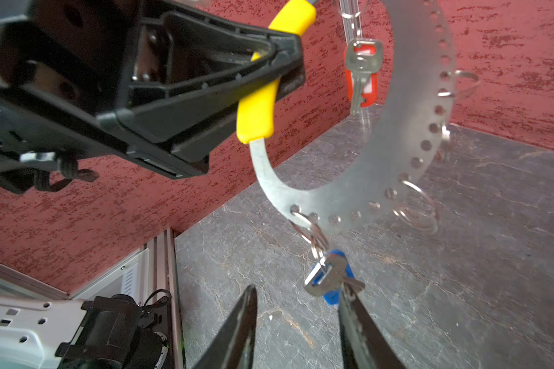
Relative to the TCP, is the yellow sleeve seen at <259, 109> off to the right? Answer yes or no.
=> no
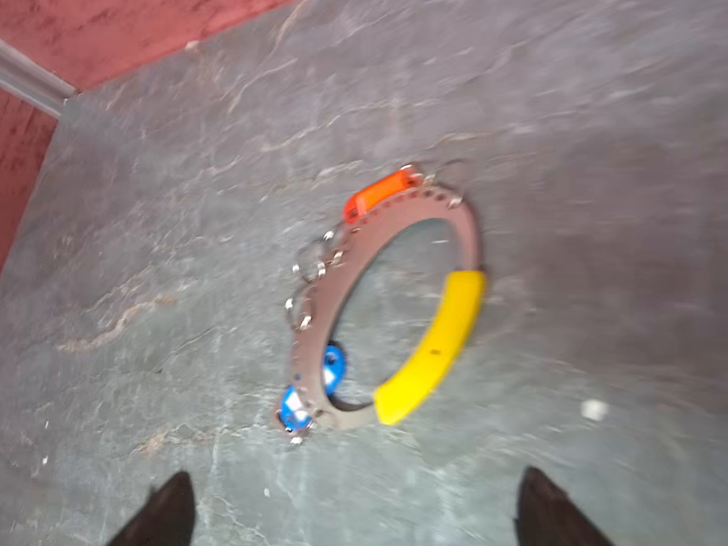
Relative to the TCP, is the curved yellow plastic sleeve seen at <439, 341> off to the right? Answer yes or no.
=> yes
